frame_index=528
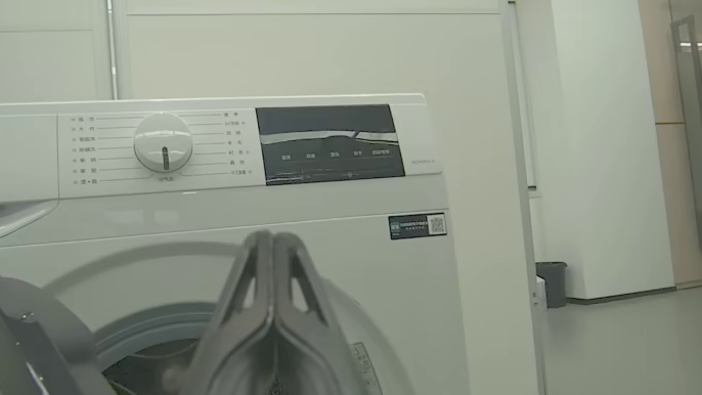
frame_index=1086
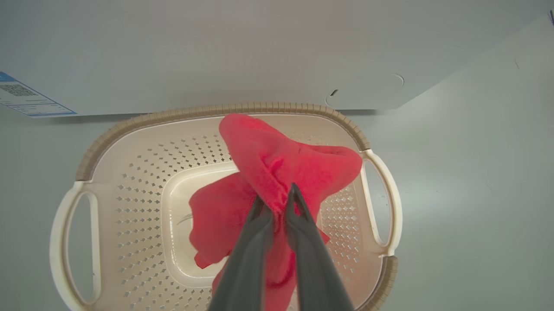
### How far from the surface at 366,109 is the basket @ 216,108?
0.309 m

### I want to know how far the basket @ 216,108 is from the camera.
0.198 m

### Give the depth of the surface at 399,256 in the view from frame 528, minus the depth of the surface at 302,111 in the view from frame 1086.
0.279 m

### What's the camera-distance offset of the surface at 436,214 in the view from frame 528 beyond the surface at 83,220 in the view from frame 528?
0.129 m

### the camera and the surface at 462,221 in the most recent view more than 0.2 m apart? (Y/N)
Y

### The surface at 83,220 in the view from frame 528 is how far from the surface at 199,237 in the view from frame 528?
0.093 m

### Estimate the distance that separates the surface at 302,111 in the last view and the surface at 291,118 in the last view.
0.014 m

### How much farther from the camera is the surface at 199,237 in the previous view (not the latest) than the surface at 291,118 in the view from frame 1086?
0.193 m

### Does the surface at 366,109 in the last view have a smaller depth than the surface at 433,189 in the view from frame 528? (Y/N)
Y

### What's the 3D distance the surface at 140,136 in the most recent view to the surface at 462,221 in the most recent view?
0.538 m

